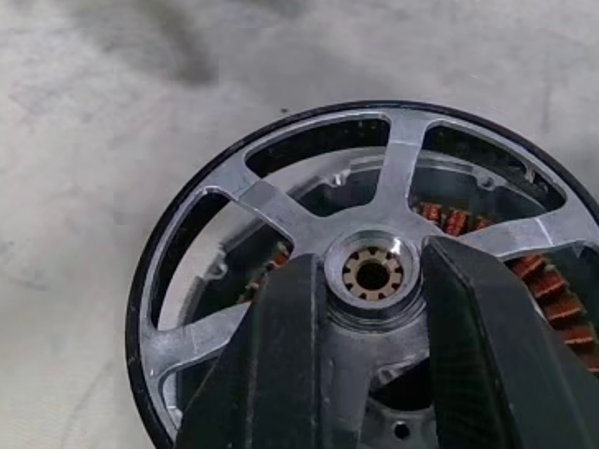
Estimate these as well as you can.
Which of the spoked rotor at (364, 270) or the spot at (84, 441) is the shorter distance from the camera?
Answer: The spoked rotor at (364, 270).
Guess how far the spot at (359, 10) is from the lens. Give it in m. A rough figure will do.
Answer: ~0.23 m.
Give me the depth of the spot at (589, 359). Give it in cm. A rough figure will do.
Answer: ~12 cm.
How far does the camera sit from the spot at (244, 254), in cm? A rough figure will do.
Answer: ~12 cm.
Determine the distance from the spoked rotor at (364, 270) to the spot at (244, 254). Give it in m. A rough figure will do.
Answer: ~0.02 m.
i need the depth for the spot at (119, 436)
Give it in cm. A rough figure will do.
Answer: ~17 cm.
